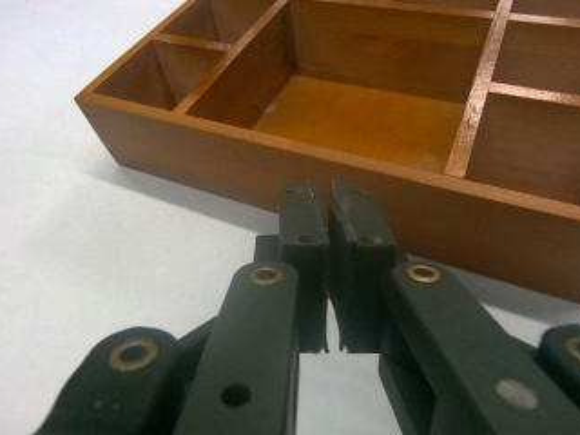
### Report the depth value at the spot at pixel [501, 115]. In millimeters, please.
176 mm.

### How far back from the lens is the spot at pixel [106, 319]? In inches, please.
7.2 in.

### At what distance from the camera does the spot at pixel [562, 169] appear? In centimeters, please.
18.4 cm.

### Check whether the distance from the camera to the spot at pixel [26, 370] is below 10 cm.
Nope.

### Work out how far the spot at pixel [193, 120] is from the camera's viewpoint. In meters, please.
0.183 m.

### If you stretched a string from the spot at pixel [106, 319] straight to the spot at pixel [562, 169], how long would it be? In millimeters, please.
226 mm.

